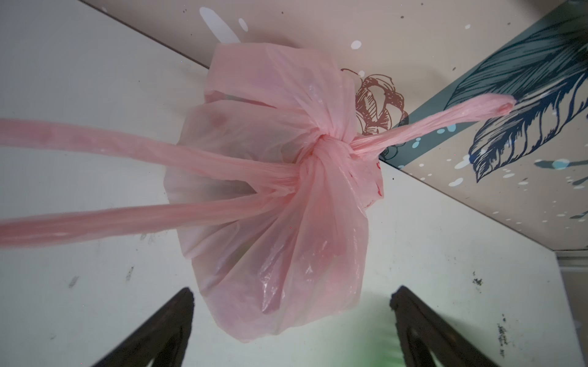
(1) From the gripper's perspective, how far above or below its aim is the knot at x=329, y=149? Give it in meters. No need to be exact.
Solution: 0.04 m up
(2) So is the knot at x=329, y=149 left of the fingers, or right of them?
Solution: right
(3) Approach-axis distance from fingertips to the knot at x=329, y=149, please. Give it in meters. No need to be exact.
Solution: around 0.08 m
